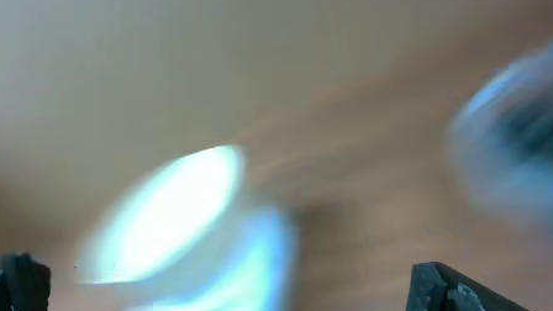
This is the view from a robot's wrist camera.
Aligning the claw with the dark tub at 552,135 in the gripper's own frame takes 18cm right and 2cm down.
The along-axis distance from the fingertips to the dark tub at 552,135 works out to 13cm.
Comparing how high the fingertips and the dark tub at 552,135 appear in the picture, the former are lower.
